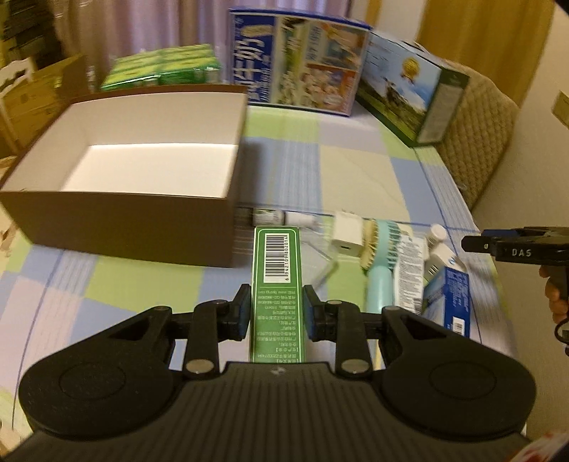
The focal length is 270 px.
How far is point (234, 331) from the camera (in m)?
0.10
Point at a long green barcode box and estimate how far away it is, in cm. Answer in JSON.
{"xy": [277, 263], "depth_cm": 15.0}
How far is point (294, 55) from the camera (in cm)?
46.2
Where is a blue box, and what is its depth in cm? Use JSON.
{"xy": [448, 299], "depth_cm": 23.1}
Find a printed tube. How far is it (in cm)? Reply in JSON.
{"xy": [409, 274], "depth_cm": 29.0}
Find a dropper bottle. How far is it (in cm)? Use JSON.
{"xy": [274, 217], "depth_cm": 34.2}
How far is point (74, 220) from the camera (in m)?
0.24
